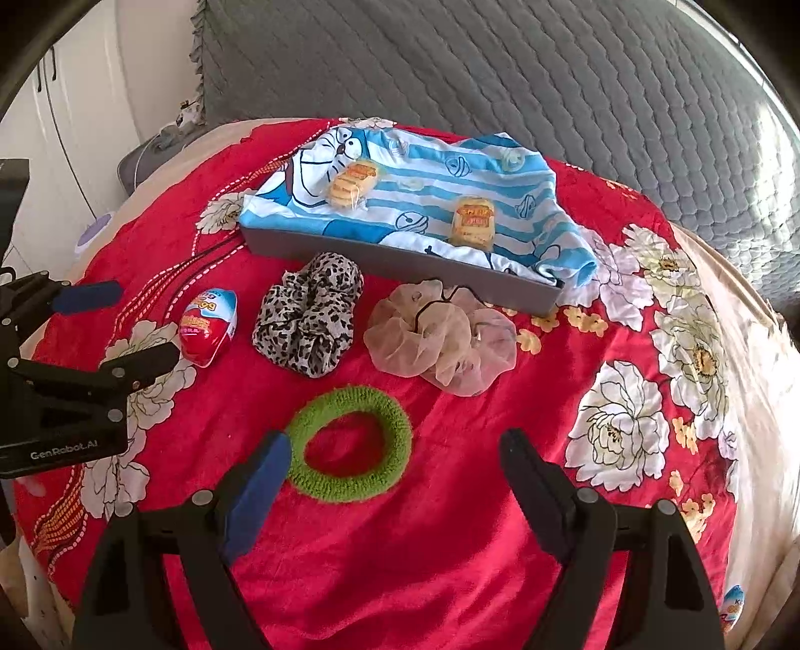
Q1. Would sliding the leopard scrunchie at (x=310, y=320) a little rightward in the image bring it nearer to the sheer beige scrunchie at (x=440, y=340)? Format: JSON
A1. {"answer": "yes"}

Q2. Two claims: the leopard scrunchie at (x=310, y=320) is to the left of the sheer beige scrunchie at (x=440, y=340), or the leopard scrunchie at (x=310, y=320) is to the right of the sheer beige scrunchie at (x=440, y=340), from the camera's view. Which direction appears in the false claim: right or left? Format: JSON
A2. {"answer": "right"}

